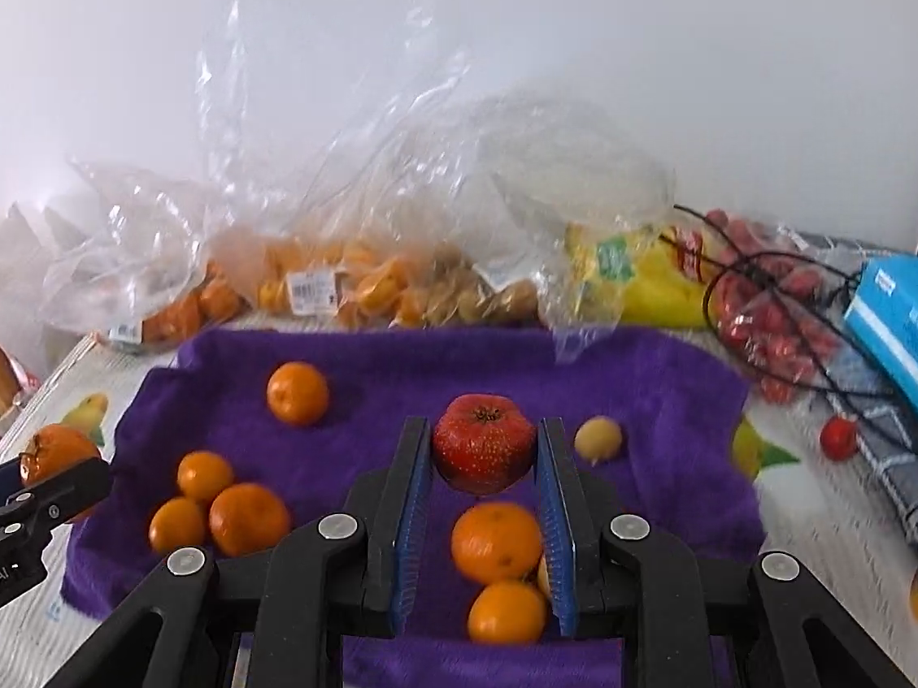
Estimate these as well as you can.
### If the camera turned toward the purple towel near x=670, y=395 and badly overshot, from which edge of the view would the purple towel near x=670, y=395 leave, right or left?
left

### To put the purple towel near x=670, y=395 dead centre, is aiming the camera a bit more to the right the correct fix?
yes

